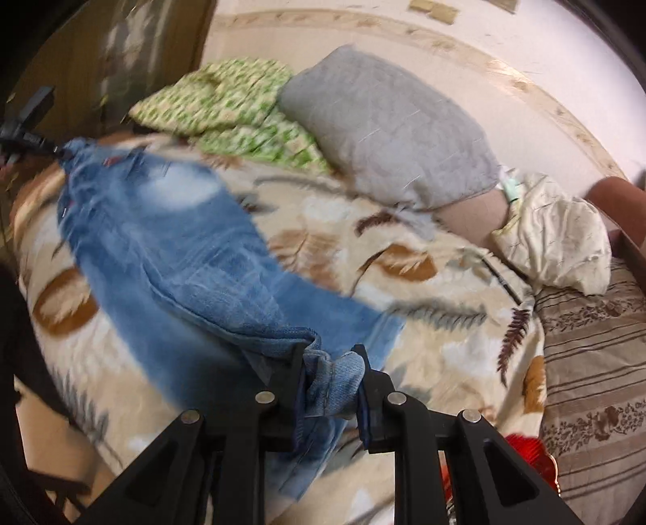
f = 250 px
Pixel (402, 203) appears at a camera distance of 48.0 cm.
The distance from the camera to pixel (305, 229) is 38.3 cm.
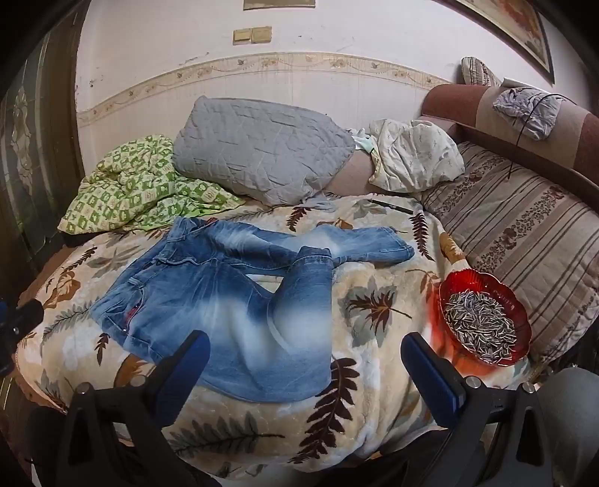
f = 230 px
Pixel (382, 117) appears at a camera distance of 88.5 cm.
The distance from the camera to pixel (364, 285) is 36.7 cm.
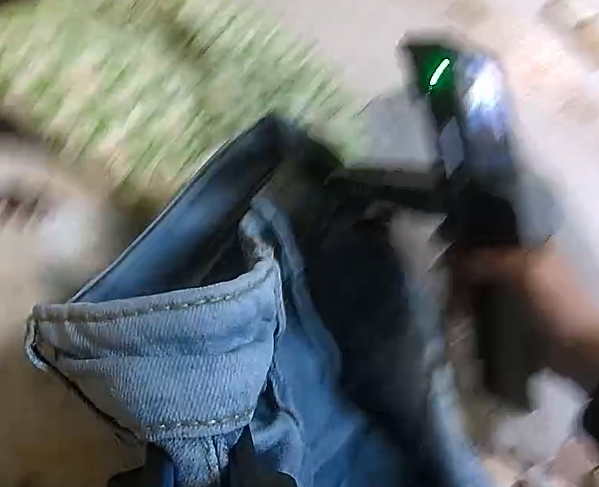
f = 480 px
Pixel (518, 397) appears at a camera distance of 26.1 cm.
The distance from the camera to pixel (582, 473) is 69.9 cm.
